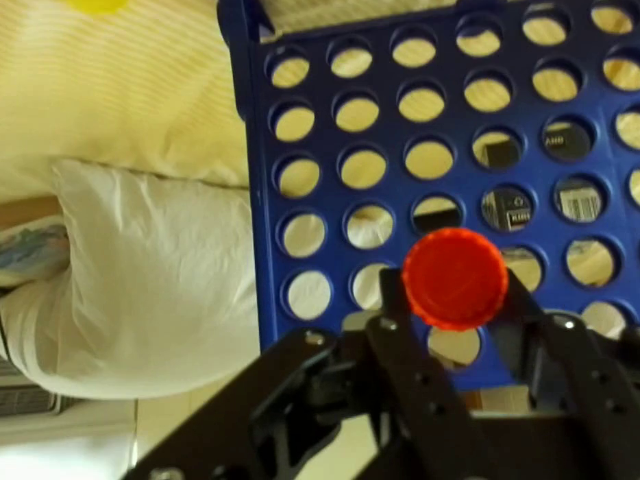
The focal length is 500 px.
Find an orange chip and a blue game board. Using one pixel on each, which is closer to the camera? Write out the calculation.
Orange chip: pixel (455, 279), depth ≈ 15.1 cm
Blue game board: pixel (609, 163), depth ≈ 24.0 cm
Depths: 15.1 < 24.0
Closer to the camera: orange chip
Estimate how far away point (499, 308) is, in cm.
15.2
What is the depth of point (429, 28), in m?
0.26
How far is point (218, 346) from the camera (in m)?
0.58
